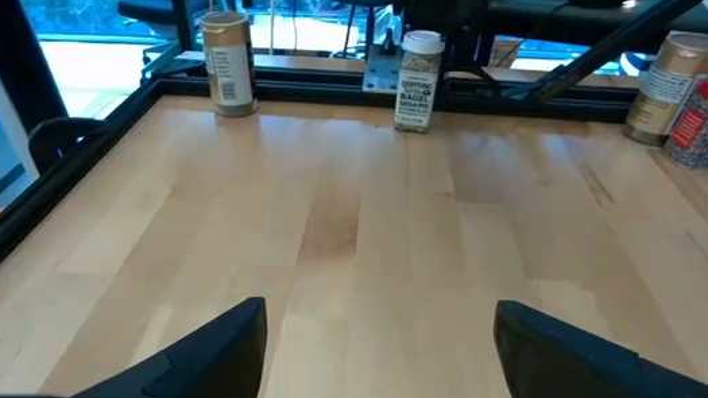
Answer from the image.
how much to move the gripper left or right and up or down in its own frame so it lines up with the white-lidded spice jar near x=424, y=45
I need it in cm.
9.0 cm right, 9.7 cm up
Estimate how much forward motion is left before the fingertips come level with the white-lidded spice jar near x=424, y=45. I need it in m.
0.422 m
